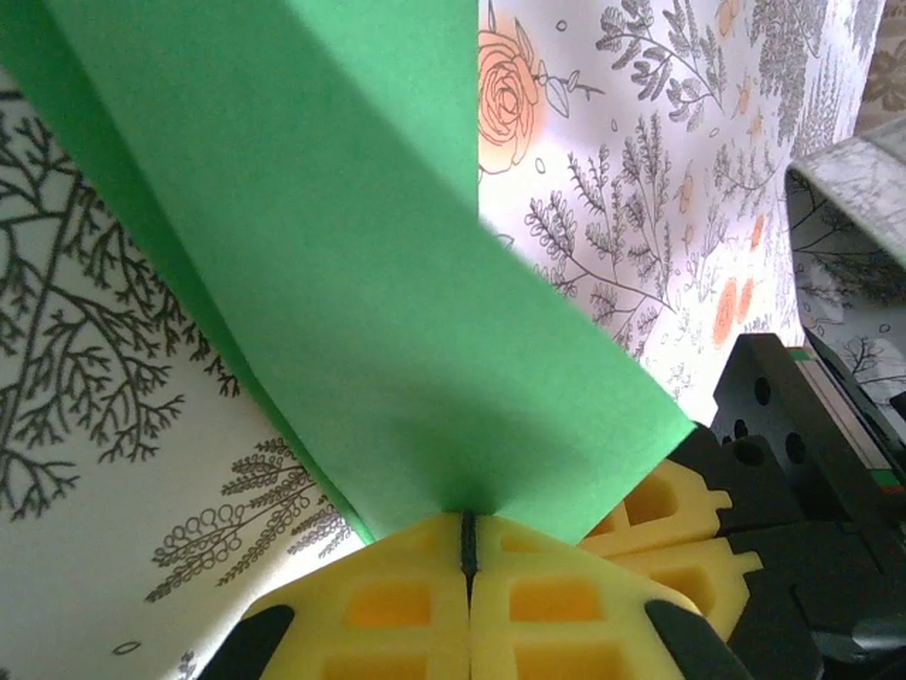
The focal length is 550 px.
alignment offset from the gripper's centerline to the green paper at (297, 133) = 19 millimeters left, 66 millimeters up
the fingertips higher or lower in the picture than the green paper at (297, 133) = lower
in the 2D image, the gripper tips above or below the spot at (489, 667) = above
